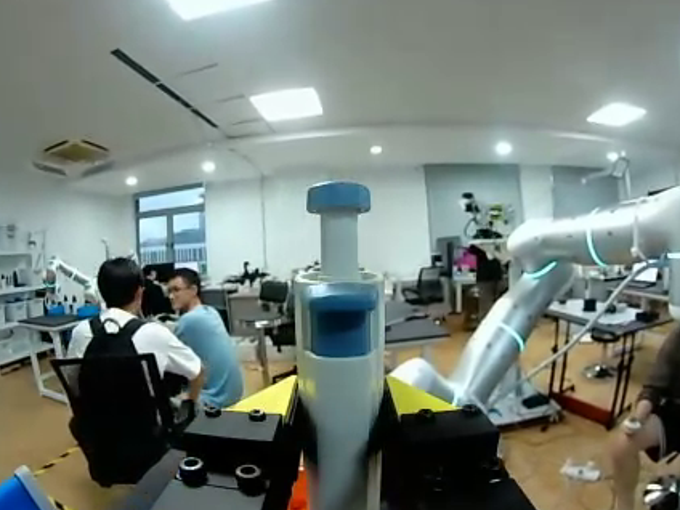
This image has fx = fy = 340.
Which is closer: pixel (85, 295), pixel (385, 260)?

pixel (85, 295)

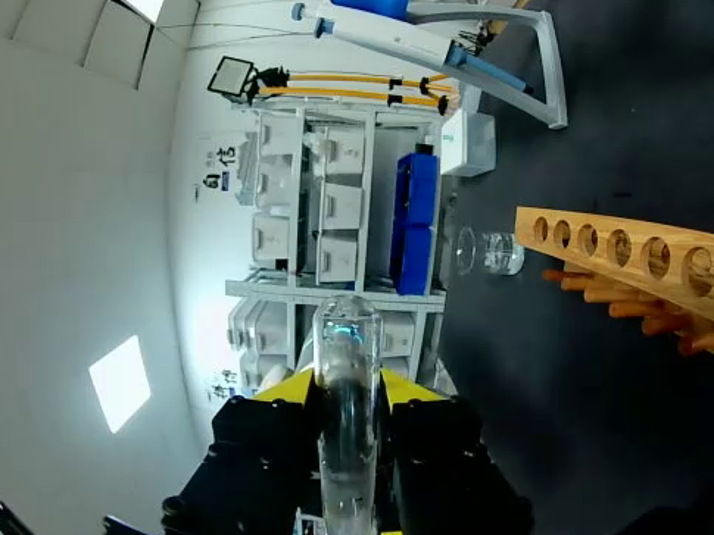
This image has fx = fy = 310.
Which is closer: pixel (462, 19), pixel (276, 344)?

pixel (462, 19)

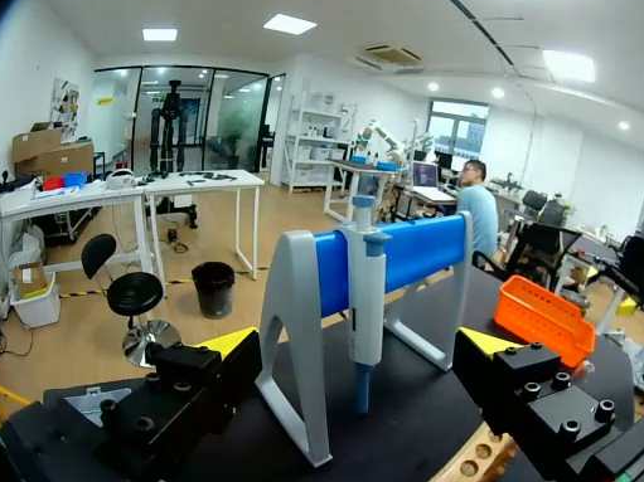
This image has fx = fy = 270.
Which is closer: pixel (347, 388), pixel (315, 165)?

pixel (347, 388)

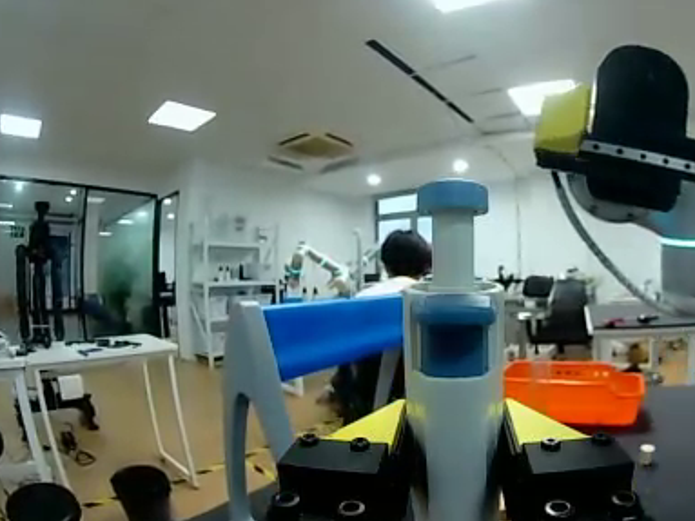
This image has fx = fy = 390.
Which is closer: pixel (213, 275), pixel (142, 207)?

pixel (213, 275)

